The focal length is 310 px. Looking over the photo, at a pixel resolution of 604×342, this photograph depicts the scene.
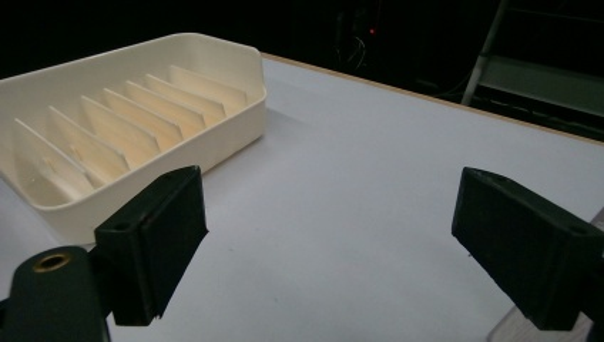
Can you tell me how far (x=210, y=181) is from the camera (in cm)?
29.3

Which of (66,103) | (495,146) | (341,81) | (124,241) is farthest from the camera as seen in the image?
(341,81)

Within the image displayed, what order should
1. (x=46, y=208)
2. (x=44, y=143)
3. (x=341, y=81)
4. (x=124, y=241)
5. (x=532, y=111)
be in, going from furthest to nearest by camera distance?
(x=532, y=111) > (x=341, y=81) > (x=44, y=143) > (x=46, y=208) > (x=124, y=241)

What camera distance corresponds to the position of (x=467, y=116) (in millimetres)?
395

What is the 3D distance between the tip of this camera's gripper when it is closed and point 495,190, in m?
0.052

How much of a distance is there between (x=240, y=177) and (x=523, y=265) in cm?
25.2

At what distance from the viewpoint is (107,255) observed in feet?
0.201

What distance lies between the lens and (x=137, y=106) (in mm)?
279

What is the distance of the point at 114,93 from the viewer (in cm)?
30.0

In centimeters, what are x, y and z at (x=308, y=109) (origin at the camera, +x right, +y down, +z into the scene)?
(1.3, -8.2, 40.8)

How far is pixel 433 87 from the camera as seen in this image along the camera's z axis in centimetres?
180.9

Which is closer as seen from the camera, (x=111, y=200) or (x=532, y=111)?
(x=111, y=200)

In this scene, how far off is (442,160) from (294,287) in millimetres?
210

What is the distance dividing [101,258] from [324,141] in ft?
0.976

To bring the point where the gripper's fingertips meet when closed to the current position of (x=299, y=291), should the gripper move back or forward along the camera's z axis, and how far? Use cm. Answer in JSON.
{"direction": "forward", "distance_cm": 9.6}

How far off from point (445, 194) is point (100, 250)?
0.280 metres

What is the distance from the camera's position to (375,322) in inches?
7.49

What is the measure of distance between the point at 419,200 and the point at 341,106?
0.616 feet

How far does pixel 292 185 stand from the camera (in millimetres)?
289

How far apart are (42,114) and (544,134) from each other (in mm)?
530

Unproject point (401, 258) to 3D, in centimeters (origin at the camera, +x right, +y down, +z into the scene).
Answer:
(7.6, 6.5, 22.7)

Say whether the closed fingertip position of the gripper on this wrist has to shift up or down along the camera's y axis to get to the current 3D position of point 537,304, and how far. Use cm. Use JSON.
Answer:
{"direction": "down", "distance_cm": 2.6}

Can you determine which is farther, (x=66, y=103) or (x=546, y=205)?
(x=66, y=103)

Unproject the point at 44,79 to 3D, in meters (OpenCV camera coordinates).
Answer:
(-0.224, -0.081, 0.269)

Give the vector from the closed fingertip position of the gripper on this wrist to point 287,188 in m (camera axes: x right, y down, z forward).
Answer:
(-0.019, 0.013, 0.175)

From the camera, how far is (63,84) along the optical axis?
0.921ft

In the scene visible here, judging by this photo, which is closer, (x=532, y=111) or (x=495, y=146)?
(x=495, y=146)
